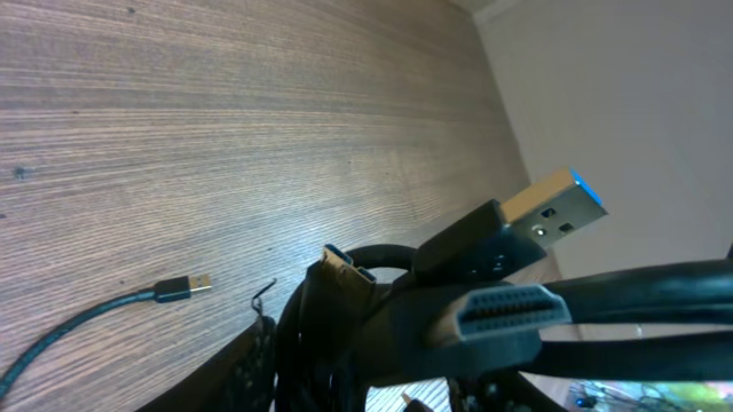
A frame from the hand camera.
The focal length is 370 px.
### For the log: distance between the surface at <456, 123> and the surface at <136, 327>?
53.3 centimeters

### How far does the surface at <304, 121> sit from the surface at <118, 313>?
22.5 centimeters

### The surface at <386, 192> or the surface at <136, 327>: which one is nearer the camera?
the surface at <136, 327>

